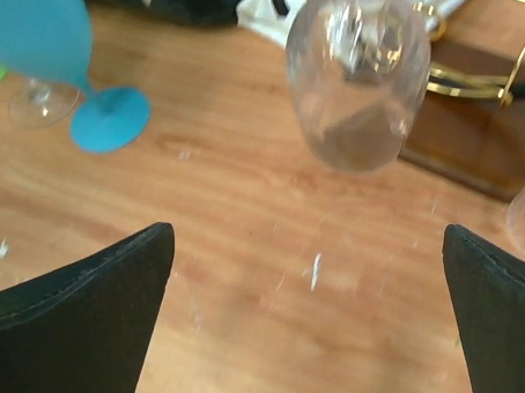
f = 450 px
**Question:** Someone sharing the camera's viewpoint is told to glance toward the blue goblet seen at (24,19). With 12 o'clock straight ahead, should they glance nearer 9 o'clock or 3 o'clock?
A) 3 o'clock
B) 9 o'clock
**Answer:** B) 9 o'clock

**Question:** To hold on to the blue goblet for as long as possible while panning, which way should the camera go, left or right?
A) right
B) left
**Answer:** B) left

